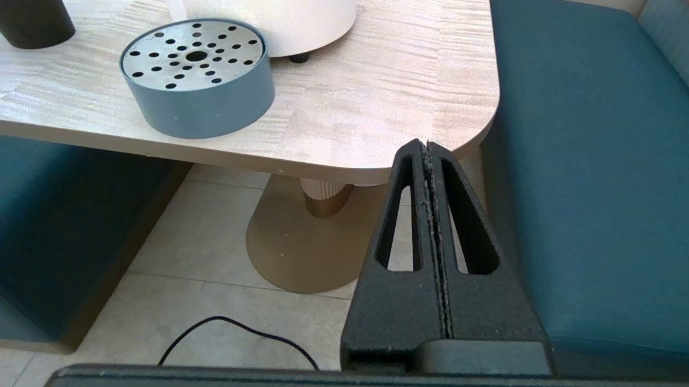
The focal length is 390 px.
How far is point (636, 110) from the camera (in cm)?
82.5
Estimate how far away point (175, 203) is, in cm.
114.3
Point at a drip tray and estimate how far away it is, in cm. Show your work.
Pixel: (195, 76)
Endpoints: (133, 93), (269, 63)
Apparent size = √((269 - 133)² + (93 - 63)²) = 139 px
True size ≈ 11.1 cm
Depth = focal length × true size / apparent size = 390 × 11.1 / 139 = 31.1 cm
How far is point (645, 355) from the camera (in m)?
0.526
